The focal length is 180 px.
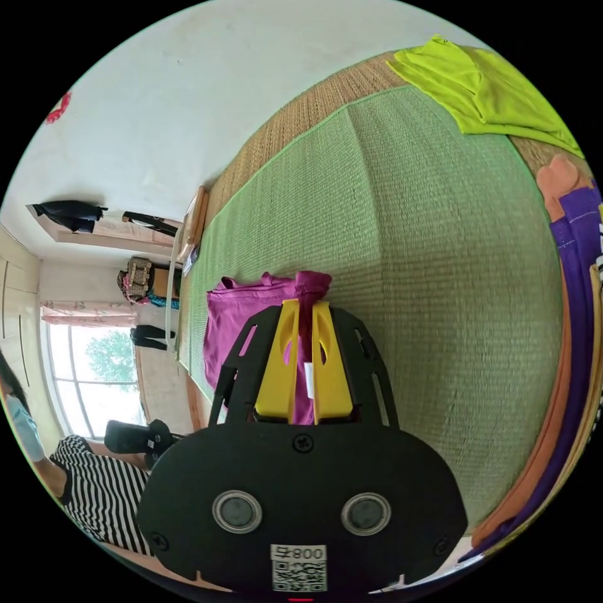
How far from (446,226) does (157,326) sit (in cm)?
368.2

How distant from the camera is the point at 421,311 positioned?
0.530 ft

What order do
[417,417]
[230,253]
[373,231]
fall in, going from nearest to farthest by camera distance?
[417,417] < [373,231] < [230,253]

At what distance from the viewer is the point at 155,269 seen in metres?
2.097

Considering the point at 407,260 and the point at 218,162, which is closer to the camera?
the point at 407,260

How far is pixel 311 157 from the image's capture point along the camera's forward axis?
0.991ft

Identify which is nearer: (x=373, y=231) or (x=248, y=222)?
(x=373, y=231)

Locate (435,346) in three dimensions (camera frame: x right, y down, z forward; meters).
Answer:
(0.137, 0.045, 0.147)

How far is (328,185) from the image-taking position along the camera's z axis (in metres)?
0.268

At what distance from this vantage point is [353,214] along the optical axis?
0.750ft

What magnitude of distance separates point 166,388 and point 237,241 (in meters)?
3.708

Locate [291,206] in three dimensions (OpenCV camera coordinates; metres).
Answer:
(-0.020, -0.192, 0.332)

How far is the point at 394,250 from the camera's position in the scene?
7.31 inches

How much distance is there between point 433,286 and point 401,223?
8.3 cm

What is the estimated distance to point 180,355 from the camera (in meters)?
0.980

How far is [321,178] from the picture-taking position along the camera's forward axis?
11.05 inches

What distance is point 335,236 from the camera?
25.1cm

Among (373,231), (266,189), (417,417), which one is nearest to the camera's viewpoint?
(417,417)

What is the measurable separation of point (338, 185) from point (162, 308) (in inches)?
139.38

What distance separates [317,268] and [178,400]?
4.067 m

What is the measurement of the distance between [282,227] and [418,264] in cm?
26.9

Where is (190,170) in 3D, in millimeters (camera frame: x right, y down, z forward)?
(-583, -694, 674)

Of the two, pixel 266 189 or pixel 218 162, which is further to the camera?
pixel 218 162
